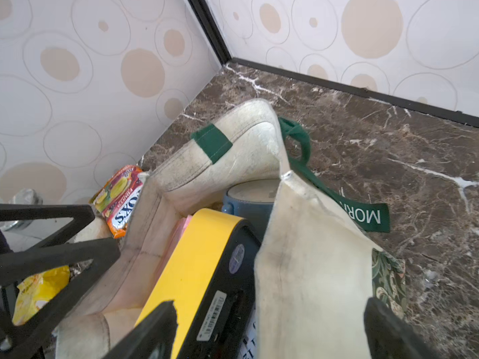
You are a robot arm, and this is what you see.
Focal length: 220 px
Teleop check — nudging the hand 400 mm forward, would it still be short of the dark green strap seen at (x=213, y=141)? No
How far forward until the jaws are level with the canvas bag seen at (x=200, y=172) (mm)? Approximately 148 mm.
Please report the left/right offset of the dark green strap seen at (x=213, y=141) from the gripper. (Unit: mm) About 59 mm to the left, I think.
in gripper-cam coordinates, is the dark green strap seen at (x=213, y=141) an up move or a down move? Up, toward the dark green strap seen at (x=213, y=141).
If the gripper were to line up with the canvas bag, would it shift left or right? Left.
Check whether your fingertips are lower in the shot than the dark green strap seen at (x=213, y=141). Yes.
